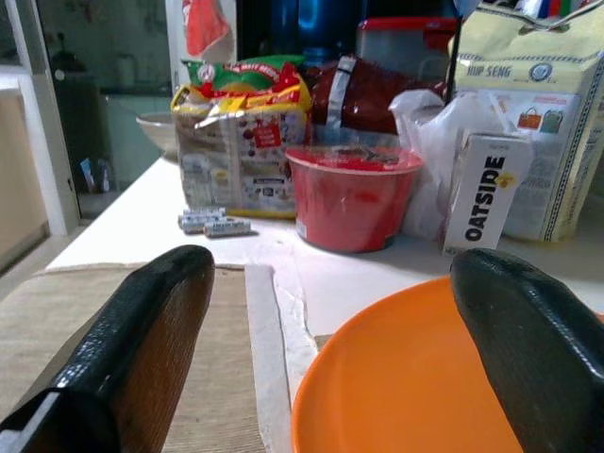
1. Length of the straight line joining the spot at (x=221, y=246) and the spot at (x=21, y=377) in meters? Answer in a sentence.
The distance separating the spot at (x=221, y=246) and the spot at (x=21, y=377) is roughly 0.188 meters.
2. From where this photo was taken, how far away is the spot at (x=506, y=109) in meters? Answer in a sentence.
The estimated depth of the spot at (x=506, y=109) from the camera is 0.373 meters.
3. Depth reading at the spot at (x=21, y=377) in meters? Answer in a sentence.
The z-distance from the camera to the spot at (x=21, y=377) is 0.203 meters.
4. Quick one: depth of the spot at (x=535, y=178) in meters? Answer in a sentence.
The distance from the camera to the spot at (x=535, y=178) is 0.365 meters.
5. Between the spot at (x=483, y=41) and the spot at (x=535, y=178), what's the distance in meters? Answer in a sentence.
A straight line from the spot at (x=483, y=41) to the spot at (x=535, y=178) would be 0.157 meters long.
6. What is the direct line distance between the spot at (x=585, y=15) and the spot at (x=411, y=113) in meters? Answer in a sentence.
Measured point to point, the spot at (x=585, y=15) and the spot at (x=411, y=113) are 0.185 meters apart.
